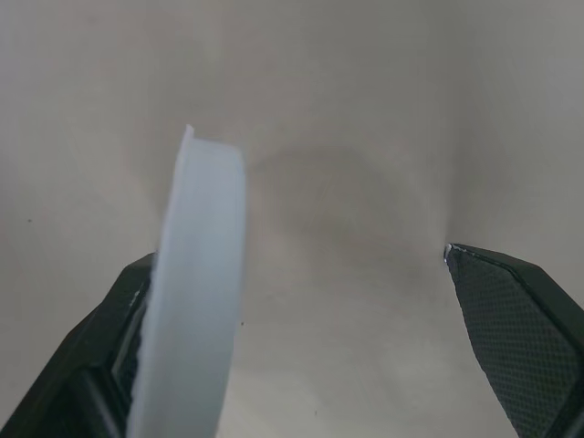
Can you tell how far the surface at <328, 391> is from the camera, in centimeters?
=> The surface at <328, 391> sits about 10.8 centimetres away.
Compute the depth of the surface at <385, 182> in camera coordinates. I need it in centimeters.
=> I'd say 10.3 centimetres.
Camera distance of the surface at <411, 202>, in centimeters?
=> I'd estimate 10.3 centimetres.
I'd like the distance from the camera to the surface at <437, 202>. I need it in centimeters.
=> Estimated at 10.3 centimetres.
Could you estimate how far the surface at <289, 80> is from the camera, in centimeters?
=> Somewhere near 10.1 centimetres.
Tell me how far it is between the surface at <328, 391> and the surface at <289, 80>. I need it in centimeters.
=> About 9.2 centimetres, straight-line.
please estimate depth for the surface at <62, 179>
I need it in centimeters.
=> It's about 10.4 centimetres away.
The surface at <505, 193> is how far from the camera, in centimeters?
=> Around 10.2 centimetres.
